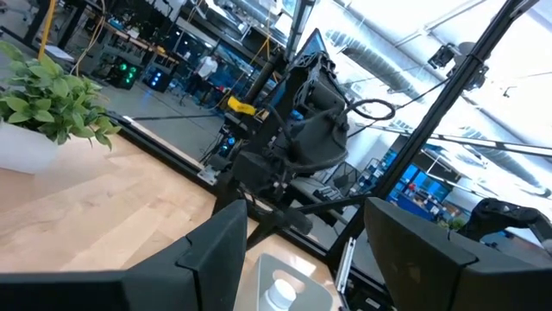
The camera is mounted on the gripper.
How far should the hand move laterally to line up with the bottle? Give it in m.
Left: 0.010 meters

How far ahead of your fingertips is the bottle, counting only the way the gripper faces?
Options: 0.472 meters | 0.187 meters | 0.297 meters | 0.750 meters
0.187 meters

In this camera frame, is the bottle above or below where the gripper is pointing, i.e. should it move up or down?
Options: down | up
down

